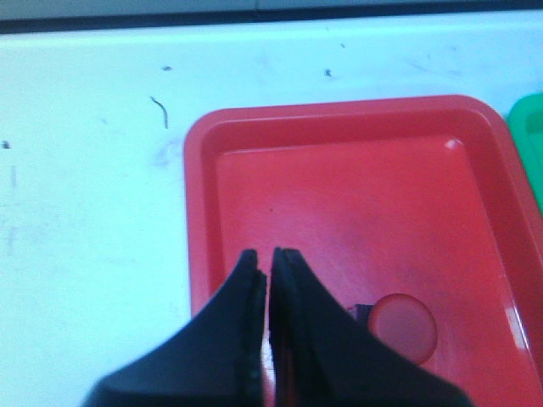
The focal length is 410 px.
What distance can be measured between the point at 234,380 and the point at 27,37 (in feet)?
1.388

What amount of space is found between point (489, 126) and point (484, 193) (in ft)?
0.181

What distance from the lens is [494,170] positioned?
33.9 centimetres

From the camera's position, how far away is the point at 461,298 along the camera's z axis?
31.4 centimetres

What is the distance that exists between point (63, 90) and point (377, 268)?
305 millimetres

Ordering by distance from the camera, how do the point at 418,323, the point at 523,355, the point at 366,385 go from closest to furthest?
1. the point at 366,385
2. the point at 418,323
3. the point at 523,355

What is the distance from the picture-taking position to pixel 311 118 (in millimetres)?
339

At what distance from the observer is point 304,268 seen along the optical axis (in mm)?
107

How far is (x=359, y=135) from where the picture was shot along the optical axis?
0.359m

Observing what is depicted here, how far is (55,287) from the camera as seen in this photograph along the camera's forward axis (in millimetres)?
301

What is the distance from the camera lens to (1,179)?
331 millimetres

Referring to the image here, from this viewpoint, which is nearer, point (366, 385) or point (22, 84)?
point (366, 385)

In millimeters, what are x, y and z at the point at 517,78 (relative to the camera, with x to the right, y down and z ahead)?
(240, -104, 410)

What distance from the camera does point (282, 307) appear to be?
0.327 feet

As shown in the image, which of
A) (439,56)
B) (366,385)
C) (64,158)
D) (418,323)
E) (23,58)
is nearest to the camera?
(366,385)

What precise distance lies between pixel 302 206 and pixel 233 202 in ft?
0.183

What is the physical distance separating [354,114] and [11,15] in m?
0.319

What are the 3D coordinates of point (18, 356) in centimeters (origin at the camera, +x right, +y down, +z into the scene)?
(-17.0, 11.5, 28.0)

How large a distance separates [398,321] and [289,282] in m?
0.158

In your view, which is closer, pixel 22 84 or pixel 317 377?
pixel 317 377

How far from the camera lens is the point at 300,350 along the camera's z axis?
0.080 m

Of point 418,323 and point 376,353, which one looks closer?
point 376,353

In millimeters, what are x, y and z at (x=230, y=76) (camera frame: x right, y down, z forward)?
(-39, -100, 386)
